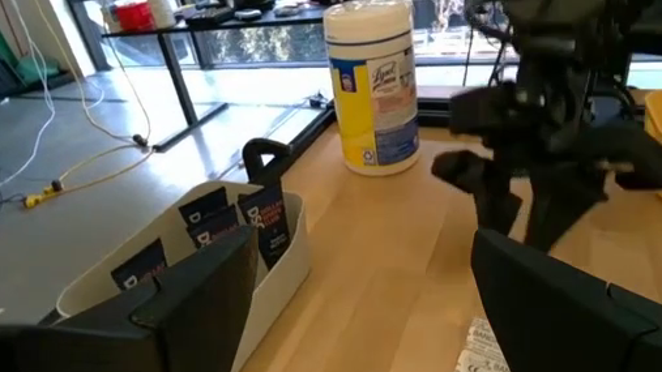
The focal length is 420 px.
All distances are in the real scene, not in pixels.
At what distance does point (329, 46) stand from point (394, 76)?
8.6 centimetres

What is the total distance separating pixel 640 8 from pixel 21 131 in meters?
4.188

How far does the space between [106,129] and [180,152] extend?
0.968 m

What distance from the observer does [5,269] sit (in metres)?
1.891

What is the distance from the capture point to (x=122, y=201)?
2.250 meters

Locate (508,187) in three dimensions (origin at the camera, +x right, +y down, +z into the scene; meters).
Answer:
(0.159, 0.001, 0.381)

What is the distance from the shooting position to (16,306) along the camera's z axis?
5.441 ft

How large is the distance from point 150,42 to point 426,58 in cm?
262.9

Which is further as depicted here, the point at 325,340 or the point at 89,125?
the point at 89,125

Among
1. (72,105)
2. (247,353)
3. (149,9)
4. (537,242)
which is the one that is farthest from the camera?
(72,105)

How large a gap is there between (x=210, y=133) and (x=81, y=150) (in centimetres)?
95.8

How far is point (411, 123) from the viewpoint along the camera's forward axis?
549 mm

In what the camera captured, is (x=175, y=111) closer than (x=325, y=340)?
No

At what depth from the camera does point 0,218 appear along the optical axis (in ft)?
7.574

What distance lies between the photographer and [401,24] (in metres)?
0.481

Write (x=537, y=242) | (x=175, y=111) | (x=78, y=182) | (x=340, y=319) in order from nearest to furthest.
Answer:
1. (x=537, y=242)
2. (x=340, y=319)
3. (x=78, y=182)
4. (x=175, y=111)

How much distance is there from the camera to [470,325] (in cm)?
35.7

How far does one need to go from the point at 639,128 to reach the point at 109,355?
0.327 metres

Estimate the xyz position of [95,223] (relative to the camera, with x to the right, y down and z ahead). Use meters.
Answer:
(-1.177, 0.188, 2.094)

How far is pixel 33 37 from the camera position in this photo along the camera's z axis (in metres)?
4.339

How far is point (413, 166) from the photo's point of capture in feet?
1.909

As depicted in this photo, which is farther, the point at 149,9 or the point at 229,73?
the point at 229,73

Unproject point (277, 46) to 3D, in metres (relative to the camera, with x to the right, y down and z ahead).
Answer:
(-0.472, -1.231, 3.669)
